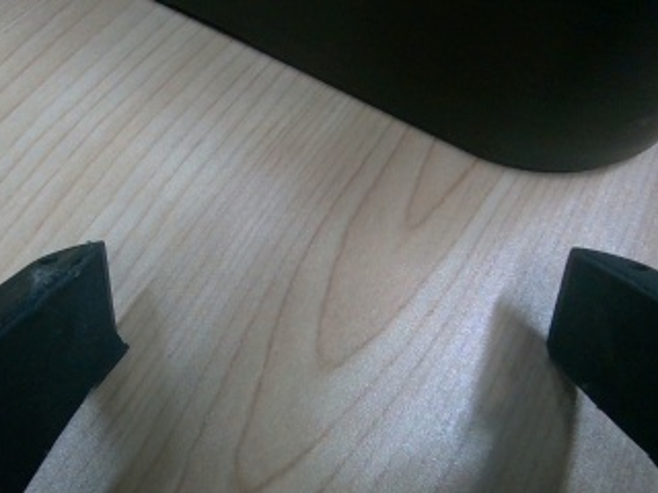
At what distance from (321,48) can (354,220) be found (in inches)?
1.82

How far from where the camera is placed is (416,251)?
10.7cm

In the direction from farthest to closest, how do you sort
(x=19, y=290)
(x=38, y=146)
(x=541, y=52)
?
(x=38, y=146) > (x=541, y=52) > (x=19, y=290)

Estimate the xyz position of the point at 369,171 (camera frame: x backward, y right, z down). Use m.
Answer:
(-0.115, 0.010, -0.019)

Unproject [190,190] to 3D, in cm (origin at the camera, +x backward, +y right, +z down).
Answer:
(-10.8, -3.5, -1.4)

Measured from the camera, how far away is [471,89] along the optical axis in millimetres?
102

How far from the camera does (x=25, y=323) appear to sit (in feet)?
0.192

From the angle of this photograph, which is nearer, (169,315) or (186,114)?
(169,315)

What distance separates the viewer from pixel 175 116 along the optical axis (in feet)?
0.385

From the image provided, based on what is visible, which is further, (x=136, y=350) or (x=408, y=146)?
(x=408, y=146)

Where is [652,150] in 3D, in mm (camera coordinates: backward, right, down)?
(-125, 85, -25)

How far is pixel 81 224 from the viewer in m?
0.102

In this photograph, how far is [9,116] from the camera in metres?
0.113

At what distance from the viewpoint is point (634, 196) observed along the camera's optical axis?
0.118 m

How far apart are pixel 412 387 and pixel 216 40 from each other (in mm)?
110

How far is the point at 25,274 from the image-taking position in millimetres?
68

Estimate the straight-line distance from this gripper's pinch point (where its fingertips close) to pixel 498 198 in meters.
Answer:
0.046

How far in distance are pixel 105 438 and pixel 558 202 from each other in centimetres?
11.6

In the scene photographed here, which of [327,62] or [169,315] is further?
[327,62]

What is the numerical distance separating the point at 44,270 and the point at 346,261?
6.2 centimetres

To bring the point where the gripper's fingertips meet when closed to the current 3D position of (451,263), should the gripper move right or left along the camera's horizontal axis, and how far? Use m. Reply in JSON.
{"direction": "right", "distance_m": 0.028}

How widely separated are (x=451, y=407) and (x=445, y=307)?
21 mm

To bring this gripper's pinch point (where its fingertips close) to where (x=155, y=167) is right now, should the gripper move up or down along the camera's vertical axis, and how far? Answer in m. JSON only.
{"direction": "up", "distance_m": 0.027}

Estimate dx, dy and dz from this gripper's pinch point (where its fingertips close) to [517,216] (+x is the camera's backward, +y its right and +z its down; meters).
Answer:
(0.000, 0.045, -0.014)

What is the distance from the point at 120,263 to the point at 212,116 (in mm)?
47

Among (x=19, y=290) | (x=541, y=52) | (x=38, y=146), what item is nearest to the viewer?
(x=19, y=290)

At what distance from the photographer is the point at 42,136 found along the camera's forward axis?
0.366ft
